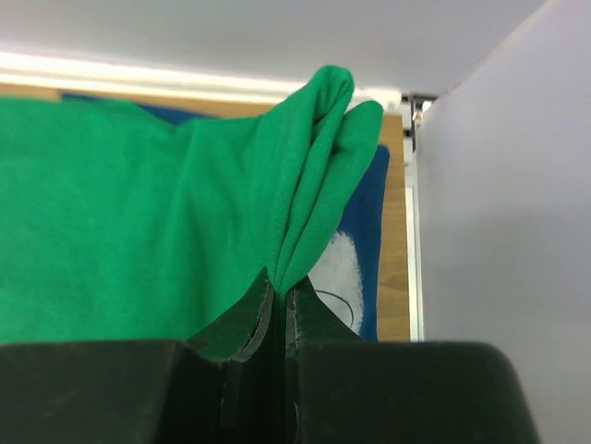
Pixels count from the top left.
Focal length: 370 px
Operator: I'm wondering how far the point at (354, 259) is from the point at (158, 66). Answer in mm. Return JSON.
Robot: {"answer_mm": 196}
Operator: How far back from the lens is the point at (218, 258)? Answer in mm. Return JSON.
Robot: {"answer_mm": 215}
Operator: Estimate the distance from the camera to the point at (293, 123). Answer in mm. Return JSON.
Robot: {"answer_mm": 138}
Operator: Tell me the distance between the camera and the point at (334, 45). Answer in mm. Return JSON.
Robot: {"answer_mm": 242}
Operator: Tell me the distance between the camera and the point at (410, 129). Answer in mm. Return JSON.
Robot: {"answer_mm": 312}
